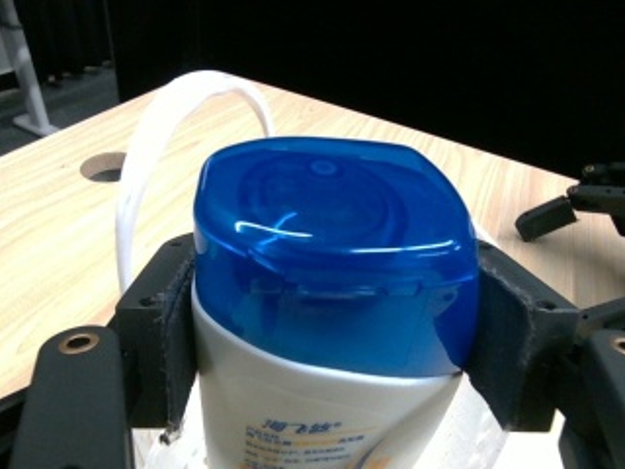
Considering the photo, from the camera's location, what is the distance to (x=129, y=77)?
146.4 cm

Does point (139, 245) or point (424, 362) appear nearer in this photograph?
point (424, 362)

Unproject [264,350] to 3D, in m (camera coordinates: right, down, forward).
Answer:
(-0.008, 0.019, 0.070)

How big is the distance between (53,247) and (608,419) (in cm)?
30.1

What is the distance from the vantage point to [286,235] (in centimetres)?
6.6

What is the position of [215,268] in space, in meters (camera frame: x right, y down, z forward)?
(-0.016, 0.006, 0.070)

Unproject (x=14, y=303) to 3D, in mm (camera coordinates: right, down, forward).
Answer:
(-173, 40, 235)

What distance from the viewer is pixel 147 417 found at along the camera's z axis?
2.89 inches

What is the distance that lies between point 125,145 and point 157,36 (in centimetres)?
123.5

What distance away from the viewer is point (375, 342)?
0.07 metres

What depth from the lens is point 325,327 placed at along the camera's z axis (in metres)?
0.07

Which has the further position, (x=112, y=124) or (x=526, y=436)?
(x=112, y=124)

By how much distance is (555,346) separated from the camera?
0.07m

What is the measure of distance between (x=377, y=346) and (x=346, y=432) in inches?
0.80

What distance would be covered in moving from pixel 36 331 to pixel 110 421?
0.707ft

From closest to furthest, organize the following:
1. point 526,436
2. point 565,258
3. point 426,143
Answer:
1. point 526,436
2. point 565,258
3. point 426,143

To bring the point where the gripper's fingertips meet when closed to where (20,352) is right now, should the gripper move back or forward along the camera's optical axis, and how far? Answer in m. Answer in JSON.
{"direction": "forward", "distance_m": 0.099}

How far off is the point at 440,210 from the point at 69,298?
0.790 feet

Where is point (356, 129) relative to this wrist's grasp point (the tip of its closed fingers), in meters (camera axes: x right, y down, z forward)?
(0.044, -0.120, 0.345)

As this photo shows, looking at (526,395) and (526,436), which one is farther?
(526,436)

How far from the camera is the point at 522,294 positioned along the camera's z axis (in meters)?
0.08

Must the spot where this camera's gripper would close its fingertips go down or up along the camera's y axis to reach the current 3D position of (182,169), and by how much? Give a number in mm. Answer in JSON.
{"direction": "up", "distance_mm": 64}

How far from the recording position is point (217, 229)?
0.225ft

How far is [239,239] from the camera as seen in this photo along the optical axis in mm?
67

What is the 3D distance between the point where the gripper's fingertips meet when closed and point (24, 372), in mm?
186

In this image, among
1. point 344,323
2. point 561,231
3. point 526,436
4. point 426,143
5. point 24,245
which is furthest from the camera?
point 426,143
